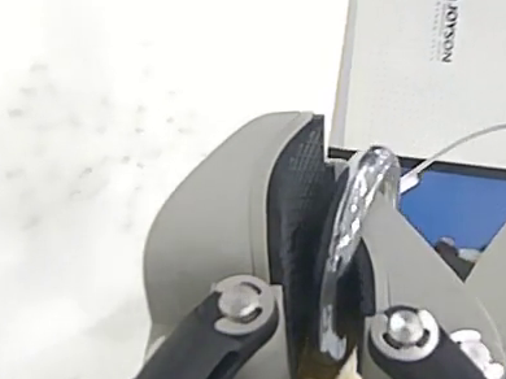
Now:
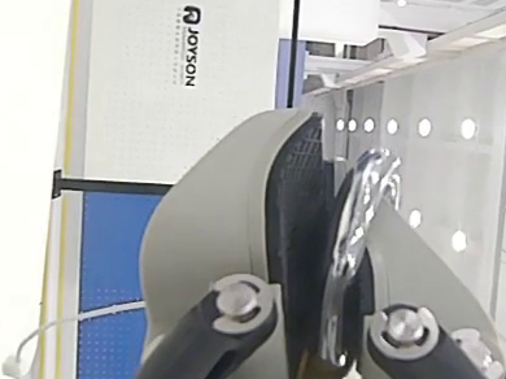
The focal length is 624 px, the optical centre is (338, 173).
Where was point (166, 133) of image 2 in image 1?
[421, 108]
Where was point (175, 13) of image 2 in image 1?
out of view
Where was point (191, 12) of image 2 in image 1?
out of view
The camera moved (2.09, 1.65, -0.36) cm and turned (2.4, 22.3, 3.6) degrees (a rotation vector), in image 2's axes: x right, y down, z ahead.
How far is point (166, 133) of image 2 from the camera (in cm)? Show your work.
Same point in image 1: (421, 108)
Lens distortion: small
With the camera's turn undone = (421, 108) rotated by (-2.4, -22.3, -3.6) degrees = (171, 136)
Shift in x = 171 - 166 = 5 px, too small to triangulate
Depth ≈ 309.9 cm
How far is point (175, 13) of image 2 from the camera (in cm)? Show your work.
Same point in image 1: out of view, so can't triangulate
Depth ≈ 303.8 cm
